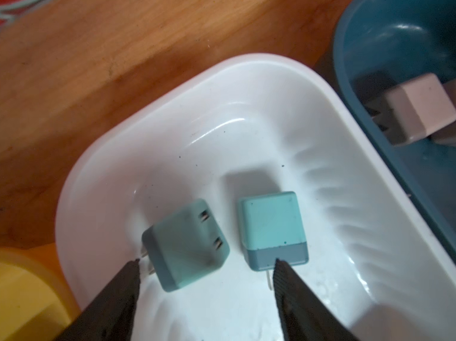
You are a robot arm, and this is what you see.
what sideways move puts the gripper in line with the teal plug at column 271, row 228? Answer in centimeters.
right by 4.5
Where does the white tray at column 253, row 130 sit relative to the end effector, in its frame, along all three axes? Answer in centimeters.
right by 4.1, up by 3.2, forward by 9.6
How far ahead of your fingertips is the teal plug at column 271, row 228, counting only the way the gripper faces? Answer in centimeters.
3.7
